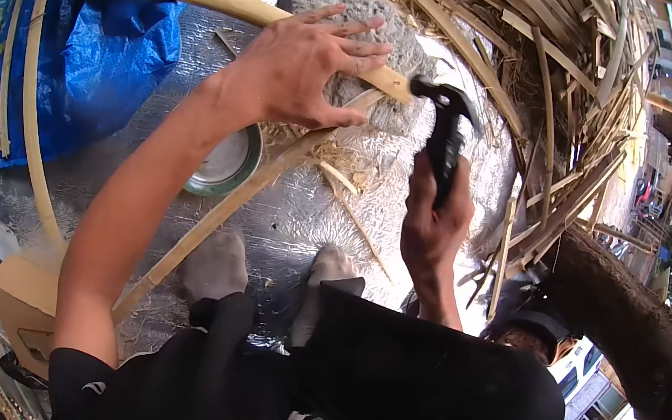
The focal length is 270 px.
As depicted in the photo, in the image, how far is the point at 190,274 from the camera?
36.0cm

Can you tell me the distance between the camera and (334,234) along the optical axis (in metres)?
0.438

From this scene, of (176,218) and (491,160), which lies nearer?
(176,218)

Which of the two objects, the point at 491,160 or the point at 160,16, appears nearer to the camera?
the point at 160,16

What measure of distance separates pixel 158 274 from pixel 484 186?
0.592m

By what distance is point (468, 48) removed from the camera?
39.7cm

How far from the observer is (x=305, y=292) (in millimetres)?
451

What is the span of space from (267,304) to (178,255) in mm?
227

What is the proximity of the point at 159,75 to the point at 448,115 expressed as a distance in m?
0.261

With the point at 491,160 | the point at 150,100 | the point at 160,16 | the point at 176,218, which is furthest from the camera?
the point at 491,160

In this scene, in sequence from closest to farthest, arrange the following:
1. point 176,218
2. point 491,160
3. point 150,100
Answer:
point 150,100, point 176,218, point 491,160

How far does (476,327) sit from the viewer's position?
811 mm

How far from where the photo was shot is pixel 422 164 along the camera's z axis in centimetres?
22.9

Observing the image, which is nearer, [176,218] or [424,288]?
[424,288]

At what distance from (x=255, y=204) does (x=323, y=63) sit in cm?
22.9

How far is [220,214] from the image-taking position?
256 mm

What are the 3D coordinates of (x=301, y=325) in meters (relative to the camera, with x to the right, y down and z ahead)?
(-0.058, 0.195, 0.430)

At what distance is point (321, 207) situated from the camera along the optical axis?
1.350 ft

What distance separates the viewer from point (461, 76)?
416 mm

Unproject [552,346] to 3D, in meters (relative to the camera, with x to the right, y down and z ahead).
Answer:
(0.697, 0.417, 0.573)

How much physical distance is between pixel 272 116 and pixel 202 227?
0.132 m

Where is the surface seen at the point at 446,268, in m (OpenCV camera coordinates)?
(0.114, 0.059, 0.260)

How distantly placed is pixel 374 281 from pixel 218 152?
35.4 centimetres
